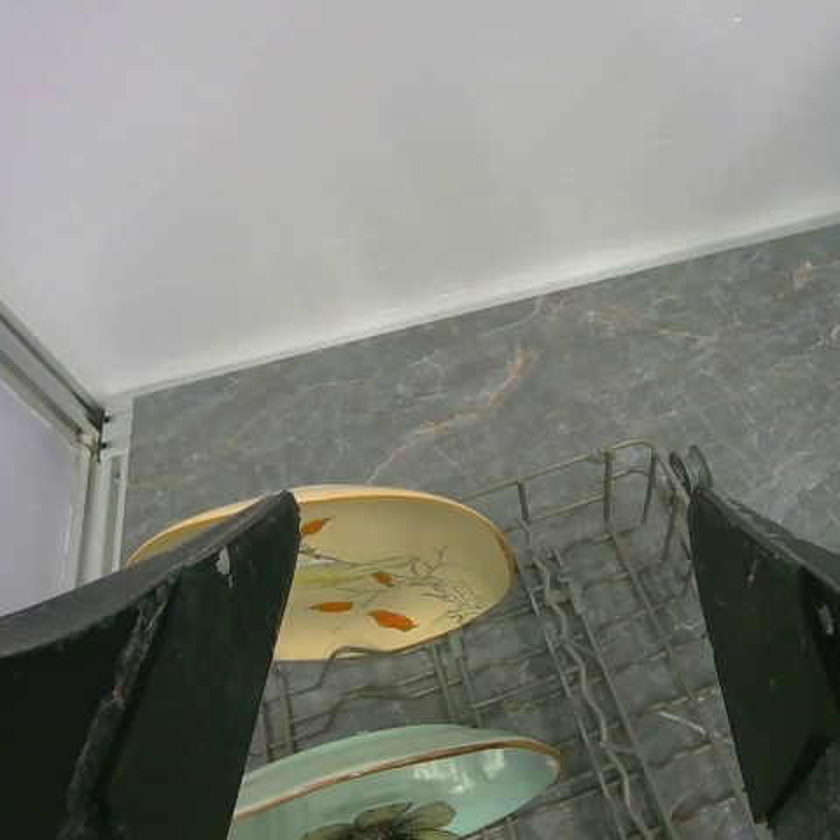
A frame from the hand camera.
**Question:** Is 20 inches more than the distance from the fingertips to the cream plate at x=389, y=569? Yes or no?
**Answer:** yes

